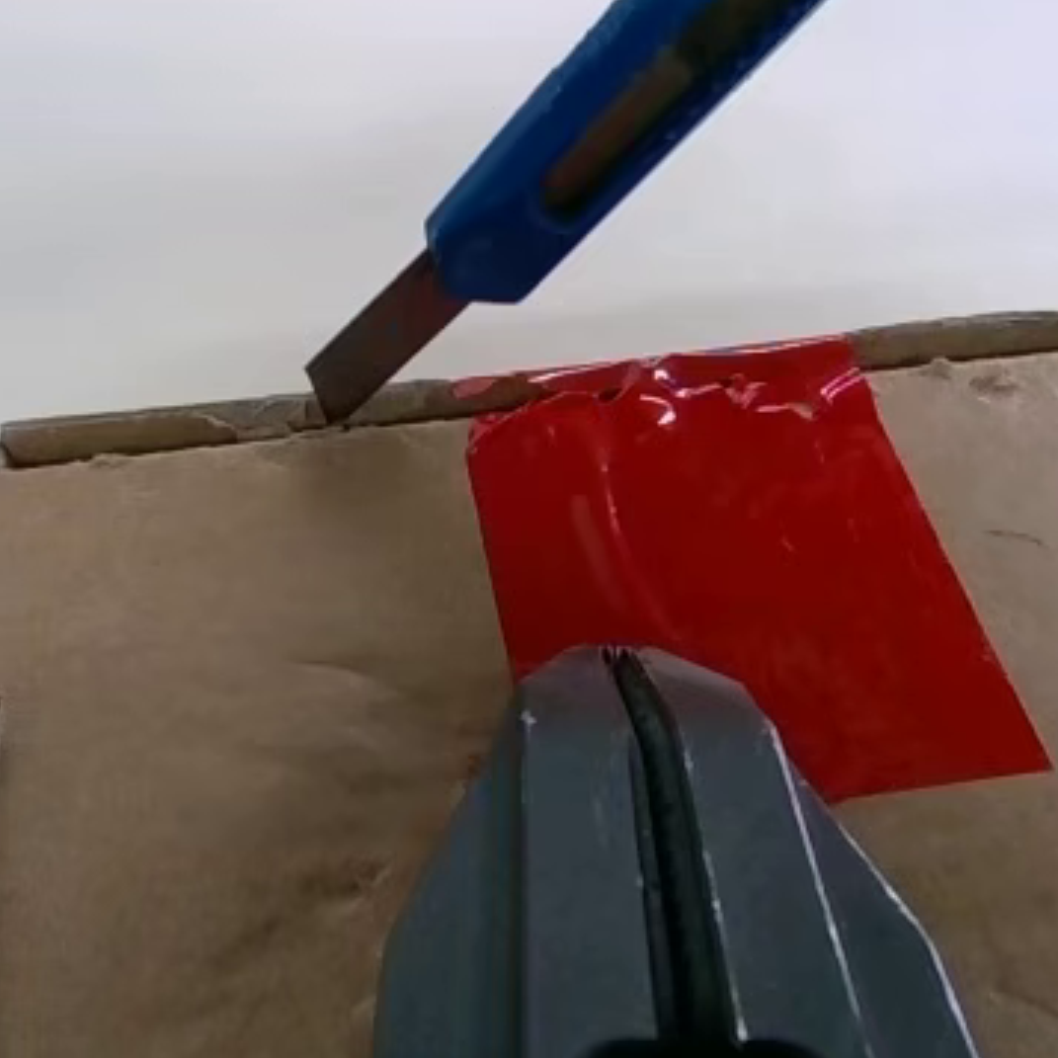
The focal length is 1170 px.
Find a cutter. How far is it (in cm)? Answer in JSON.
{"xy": [614, 81], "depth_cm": 9.5}
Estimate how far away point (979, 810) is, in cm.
10.0
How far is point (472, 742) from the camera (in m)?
0.100
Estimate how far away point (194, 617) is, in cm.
10.4
